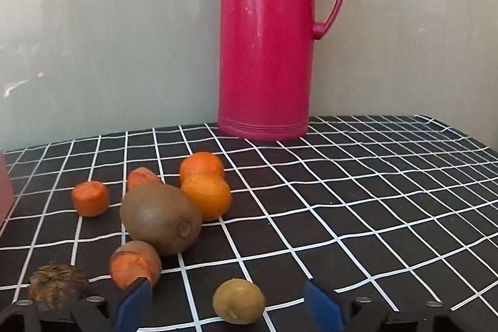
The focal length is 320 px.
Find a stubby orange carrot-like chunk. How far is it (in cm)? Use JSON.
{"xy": [136, 264], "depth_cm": 17.4}
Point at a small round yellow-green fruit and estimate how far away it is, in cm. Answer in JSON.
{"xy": [238, 302], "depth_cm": 15.6}
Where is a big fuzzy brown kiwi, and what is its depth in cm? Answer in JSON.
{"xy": [161, 219], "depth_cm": 19.5}
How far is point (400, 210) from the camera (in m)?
0.274
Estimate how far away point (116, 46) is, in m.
0.412
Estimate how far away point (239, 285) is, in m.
0.161
